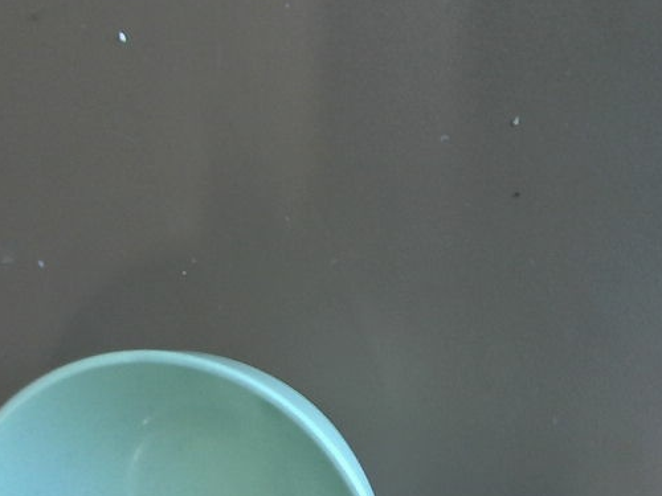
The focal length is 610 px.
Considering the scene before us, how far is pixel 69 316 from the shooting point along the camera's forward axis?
238mm

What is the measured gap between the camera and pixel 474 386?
0.680 ft

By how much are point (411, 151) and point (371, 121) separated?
0.057 ft

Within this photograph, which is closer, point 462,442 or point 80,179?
point 462,442

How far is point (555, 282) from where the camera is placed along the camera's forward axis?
0.201 metres

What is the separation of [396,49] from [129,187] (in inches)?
4.31

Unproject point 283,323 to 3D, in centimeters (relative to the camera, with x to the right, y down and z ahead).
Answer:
(-1.7, 2.7, 22.0)

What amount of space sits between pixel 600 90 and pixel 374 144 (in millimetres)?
76

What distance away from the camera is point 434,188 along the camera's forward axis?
0.682ft

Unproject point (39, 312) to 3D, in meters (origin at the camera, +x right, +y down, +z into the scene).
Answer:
(-0.112, 0.025, 0.240)

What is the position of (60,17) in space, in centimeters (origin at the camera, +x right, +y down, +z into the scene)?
(-10.2, -8.7, 23.4)

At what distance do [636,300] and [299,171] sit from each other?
0.121 meters

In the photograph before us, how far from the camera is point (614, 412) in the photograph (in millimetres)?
198

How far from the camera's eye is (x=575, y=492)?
0.201m

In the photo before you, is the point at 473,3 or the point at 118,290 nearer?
the point at 473,3

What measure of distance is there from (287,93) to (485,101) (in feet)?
0.225

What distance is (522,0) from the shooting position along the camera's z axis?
0.200m

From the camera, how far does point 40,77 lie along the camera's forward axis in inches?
9.32

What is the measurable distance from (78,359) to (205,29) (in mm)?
132

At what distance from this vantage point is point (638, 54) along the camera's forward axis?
0.193m
